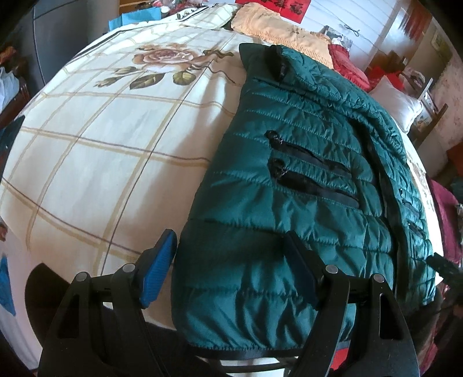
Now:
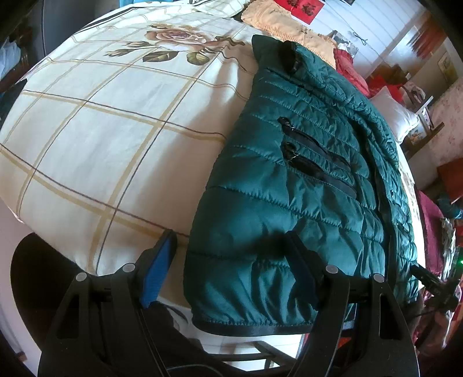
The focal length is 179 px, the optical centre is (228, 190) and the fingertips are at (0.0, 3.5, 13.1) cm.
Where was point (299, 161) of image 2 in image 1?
[289, 177]
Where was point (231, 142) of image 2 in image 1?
[212, 168]
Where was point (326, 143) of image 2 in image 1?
[322, 150]
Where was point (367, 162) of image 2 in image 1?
[370, 164]
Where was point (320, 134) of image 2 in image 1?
[314, 142]
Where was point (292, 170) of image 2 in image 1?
[281, 190]
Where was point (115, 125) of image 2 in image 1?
[105, 160]
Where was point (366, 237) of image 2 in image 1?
[370, 250]
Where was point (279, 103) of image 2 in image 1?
[267, 115]
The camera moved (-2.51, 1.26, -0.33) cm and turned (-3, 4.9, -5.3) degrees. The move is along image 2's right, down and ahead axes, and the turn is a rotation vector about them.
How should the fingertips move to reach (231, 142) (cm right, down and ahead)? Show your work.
Match in image 1: (212, 168)
Lens distortion: small
Without the rotation = (212, 168) rotated by (3, -4.9, 5.3) degrees = (199, 156)
Disparity in x = 199 - 231 = -32 px
Pixels from centre = 199 - 228 = -29 px
Depth = (focal length * move right - pixels from centre * move ahead) / disparity = (179 * (-2.51) - (-29) * (-0.33)) / (-32) = (-449.29 - 9.57) / (-32) = -458.86 / (-32) = 14.3 cm
Right of the camera = (x - centre x) * depth / focal length = (231 - 228) * 14.3 / 179 = 0.2 cm
Down from the camera = (y - centre y) * depth / focal length = (142 - 190) * 14.3 / 179 = -3.8 cm
Offset = (right, down, depth) - fingertips = (0.2, -3.8, 14.3) - (0.0, 3.5, 13.1) = (0.2, -7.3, 1.2) cm
Between the fingers? no
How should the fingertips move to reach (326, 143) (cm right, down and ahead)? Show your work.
Match in image 1: (322, 150)
Lens distortion: too large to triangulate
Depth by eye: about 19.0 cm
Right of the camera: about 12.0 cm
Down from the camera: about -5.7 cm
Offset = (right, down, depth) - fingertips = (12.0, -5.7, 19.0) - (0.0, 3.5, 13.1) = (12.0, -9.2, 5.9) cm
Between the fingers? no
